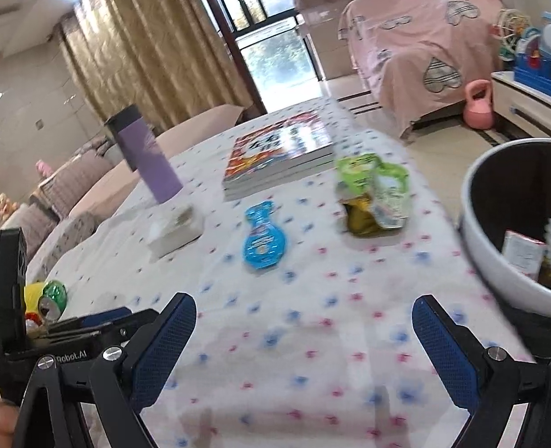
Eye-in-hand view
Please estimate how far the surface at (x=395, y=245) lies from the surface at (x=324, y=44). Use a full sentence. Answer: The distance from the surface at (x=395, y=245) to the surface at (x=324, y=44) is 3.49 m.
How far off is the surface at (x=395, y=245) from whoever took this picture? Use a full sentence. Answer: The surface at (x=395, y=245) appears at a camera distance of 0.20 m.
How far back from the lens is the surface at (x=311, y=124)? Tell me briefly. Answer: The depth of the surface at (x=311, y=124) is 0.42 m.
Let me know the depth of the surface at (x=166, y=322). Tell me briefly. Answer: The surface at (x=166, y=322) sits 0.09 m from the camera.
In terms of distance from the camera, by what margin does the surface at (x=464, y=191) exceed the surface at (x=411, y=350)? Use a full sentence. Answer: Behind the surface at (x=411, y=350), at a greater camera distance, sits the surface at (x=464, y=191), by 0.04 m.
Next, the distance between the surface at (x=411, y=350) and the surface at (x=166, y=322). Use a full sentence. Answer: The surface at (x=411, y=350) and the surface at (x=166, y=322) are 0.14 m apart.
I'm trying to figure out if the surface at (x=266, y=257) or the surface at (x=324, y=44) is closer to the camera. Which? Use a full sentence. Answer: Between the surface at (x=266, y=257) and the surface at (x=324, y=44), the one that comes first in depth is the surface at (x=266, y=257).
